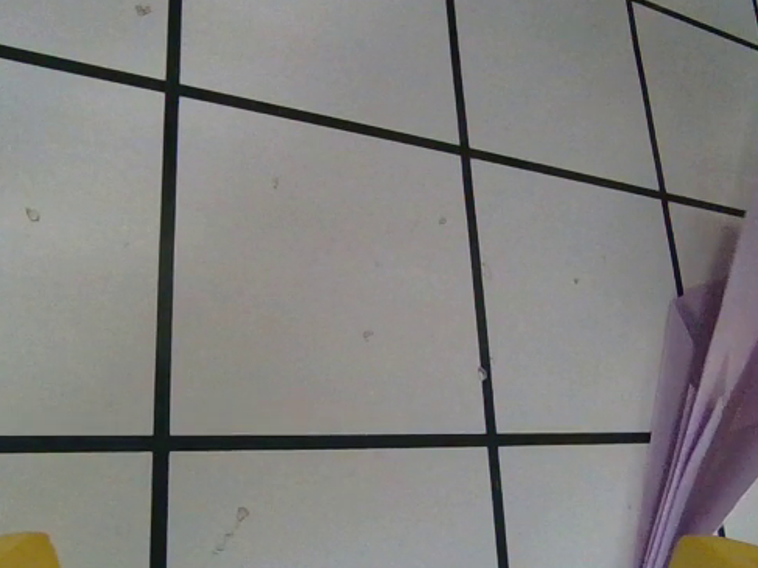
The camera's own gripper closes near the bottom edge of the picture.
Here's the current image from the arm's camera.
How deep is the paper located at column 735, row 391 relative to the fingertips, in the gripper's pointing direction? approximately 5.7 inches
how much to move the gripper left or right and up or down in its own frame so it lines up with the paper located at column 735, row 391 6.0 inches to the right and 2.2 inches down
